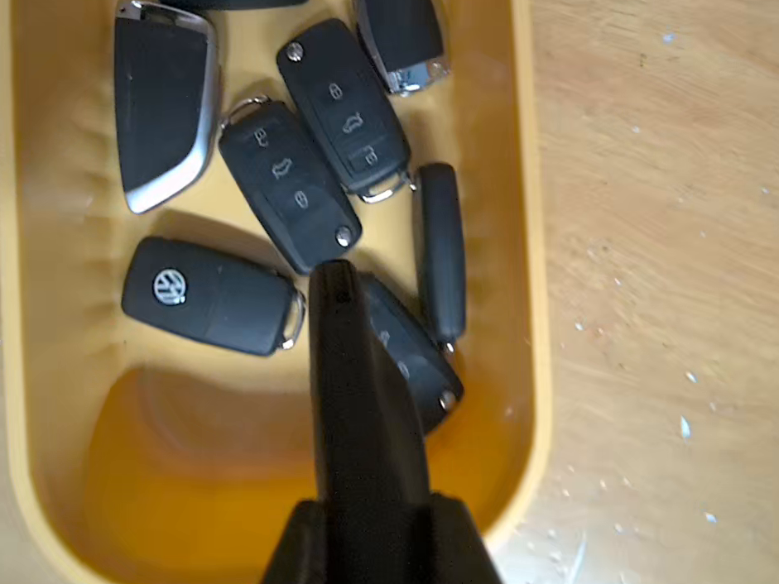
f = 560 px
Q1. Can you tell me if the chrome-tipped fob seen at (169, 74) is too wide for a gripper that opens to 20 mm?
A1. yes

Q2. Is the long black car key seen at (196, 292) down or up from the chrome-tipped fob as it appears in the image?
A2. down

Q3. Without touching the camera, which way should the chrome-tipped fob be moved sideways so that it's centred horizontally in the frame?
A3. right

